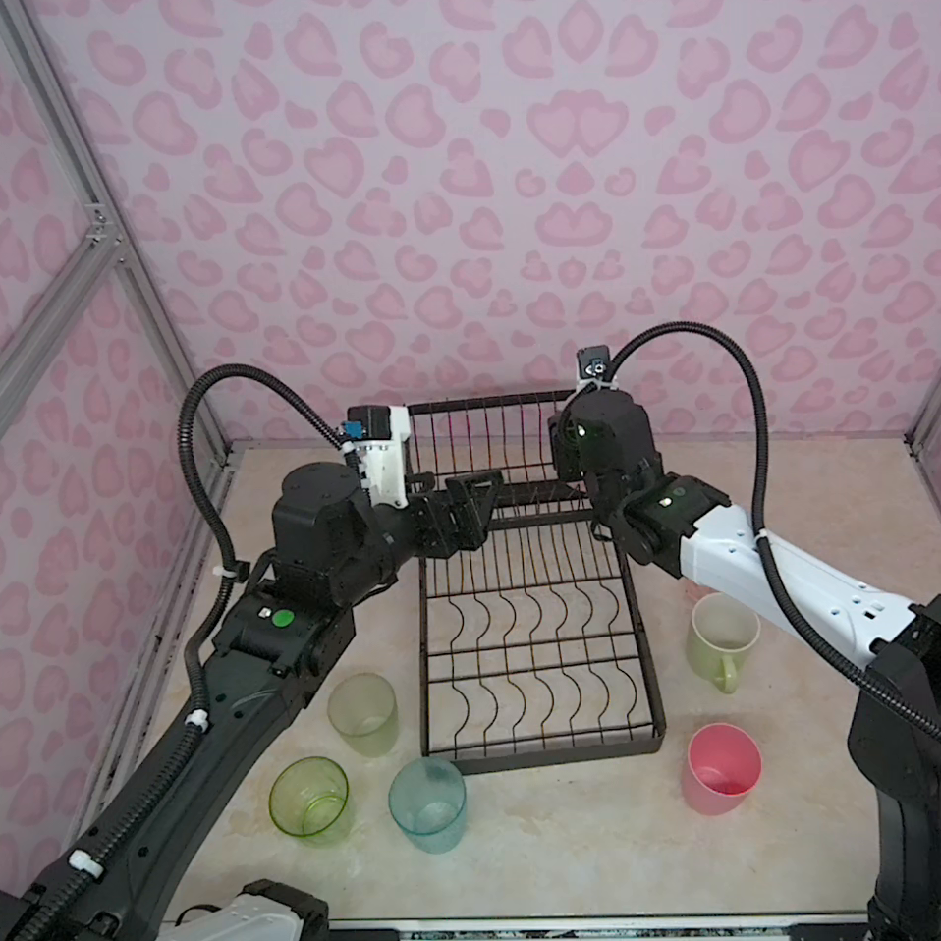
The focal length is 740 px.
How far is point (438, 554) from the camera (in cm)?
65.6
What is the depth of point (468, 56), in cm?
83.4
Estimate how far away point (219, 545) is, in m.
0.584
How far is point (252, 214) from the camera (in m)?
0.963
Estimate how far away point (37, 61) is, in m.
0.788
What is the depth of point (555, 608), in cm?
101.4
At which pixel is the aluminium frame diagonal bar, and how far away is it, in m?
(95, 257), 0.886 m
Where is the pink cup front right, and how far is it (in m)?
(723, 764), 0.859 m
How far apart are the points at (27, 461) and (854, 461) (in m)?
1.165
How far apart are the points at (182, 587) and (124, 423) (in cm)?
25.0
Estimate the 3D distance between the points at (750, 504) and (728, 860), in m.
0.449
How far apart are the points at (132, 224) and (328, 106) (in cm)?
31.4
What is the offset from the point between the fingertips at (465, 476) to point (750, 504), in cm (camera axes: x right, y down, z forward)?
25.1, 2.8, -12.2
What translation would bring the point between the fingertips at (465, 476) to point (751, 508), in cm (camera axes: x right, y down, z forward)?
25.0, 3.1, -12.6
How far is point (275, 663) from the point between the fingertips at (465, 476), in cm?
28.6
